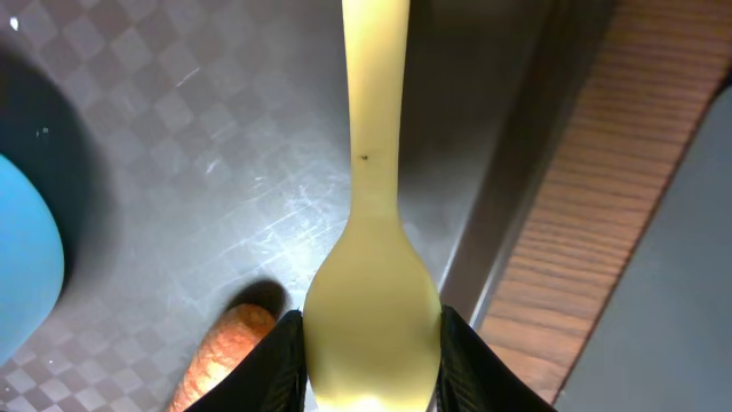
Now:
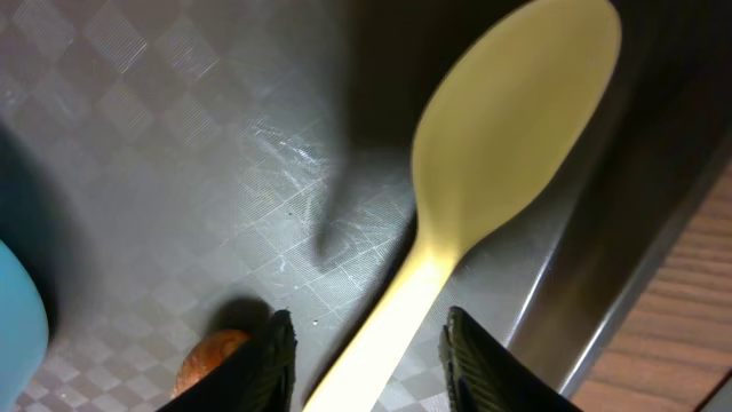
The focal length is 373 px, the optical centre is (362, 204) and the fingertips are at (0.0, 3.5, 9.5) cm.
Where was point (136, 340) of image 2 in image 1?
[137, 303]
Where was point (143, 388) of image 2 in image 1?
[130, 353]
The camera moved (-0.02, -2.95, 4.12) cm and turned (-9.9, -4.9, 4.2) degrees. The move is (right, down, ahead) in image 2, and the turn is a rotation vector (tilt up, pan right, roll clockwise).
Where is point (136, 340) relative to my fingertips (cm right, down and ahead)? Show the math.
In image 1: (137, 303)
Lens distortion: small
With the camera's turn undone = (137, 303) rotated by (9.9, 4.9, -4.2) degrees = (190, 247)
Disparity in y = 247 - 340 = -93 px
Pixels from centre = 247 - 204 = 43 px
Depth = (focal length * move down - pixels from centre * move ahead) / disparity = (373 * (-2.95) - 43 * 4.12) / (-93) = (-1100.35 - 177.16) / (-93) = -1277.51 / (-93) = 13.7 cm
Right of the camera: about -8.4 cm
Down from the camera: about 5.1 cm
From the fingertips = (right, down, depth) - fingertips = (-8.4, 5.1, 13.7) - (0.0, 3.5, 9.5) = (-8.4, 1.6, 4.2) cm
Would closing now pinch that exact spot? no
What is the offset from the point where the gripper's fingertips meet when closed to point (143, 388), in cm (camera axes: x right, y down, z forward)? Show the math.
In image 1: (130, 353)
Lens distortion: small
With the camera's turn undone = (130, 353) rotated by (9.9, 4.9, -4.2) degrees = (191, 291)
Disparity in y = 291 - 388 = -97 px
Pixels from centre = 291 - 204 = 87 px
Depth = (focal length * move down - pixels from centre * move ahead) / disparity = (373 * (-2.95) - 87 * 4.12) / (-97) = (-1100.35 - 358.44) / (-97) = -1458.79 / (-97) = 15.0 cm
Right of the camera: about -8.9 cm
Down from the camera: about 7.5 cm
From the fingertips = (right, down, depth) - fingertips = (-8.9, 7.5, 15.0) - (0.0, 3.5, 9.5) = (-8.9, 4.0, 5.5) cm
Would closing now pinch that exact spot? no
